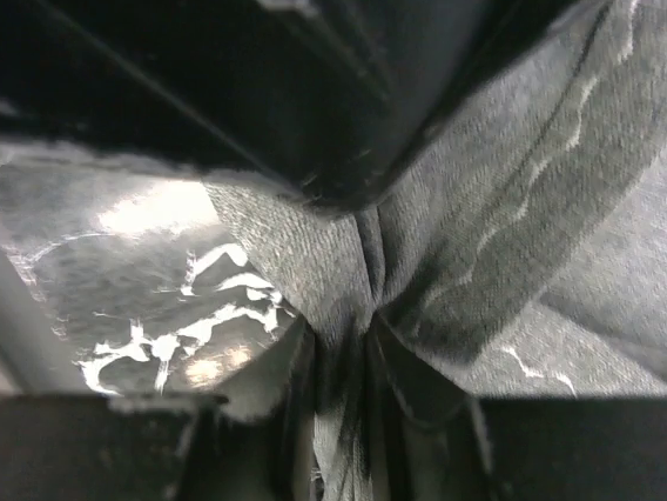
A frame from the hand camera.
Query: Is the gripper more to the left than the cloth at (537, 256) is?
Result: yes
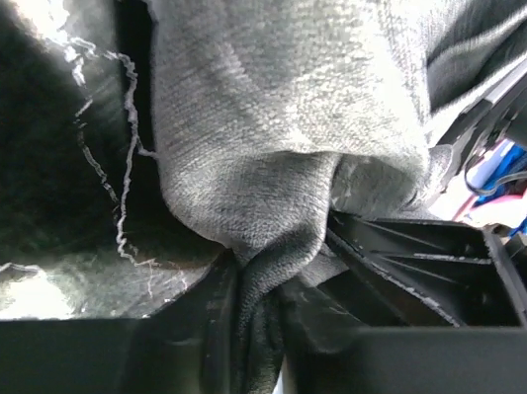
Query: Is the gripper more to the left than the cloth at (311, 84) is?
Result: yes
